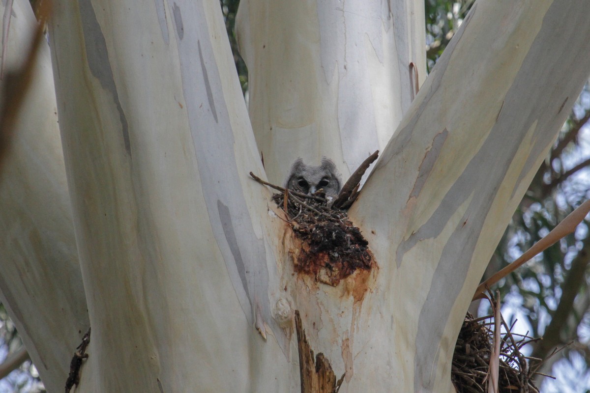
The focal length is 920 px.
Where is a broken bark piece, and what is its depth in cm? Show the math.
Pixel: (353, 183)
Edges: (337, 208), (377, 150)
Size in pixels = √((377 − 337)² + (208 − 150)²) = 70 px
True size ≈ 17.9 cm
Depth = focal length × true size ÷ size in pixels = 920 × 17.9 ÷ 70 = 235.3 cm
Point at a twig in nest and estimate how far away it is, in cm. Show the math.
Pixel: (283, 189)
Edges: (250, 176), (324, 201)
Size in pixels = √((324 − 250)² + (201 − 176)²) = 78 px
True size ≈ 19.7 cm
Depth = focal length × true size ÷ size in pixels = 920 × 19.7 ÷ 78 = 232.4 cm
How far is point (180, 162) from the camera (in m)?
2.075
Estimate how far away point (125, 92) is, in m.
2.066
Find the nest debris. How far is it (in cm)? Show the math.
Pixel: (325, 230)
Edges: (315, 193), (341, 279)
Size in pixels = √((341 − 315)² + (279 − 193)²) = 90 px
True size ≈ 21.3 cm
Depth = focal length × true size ÷ size in pixels = 920 × 21.3 ÷ 90 = 217.7 cm
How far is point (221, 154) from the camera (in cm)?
212.7
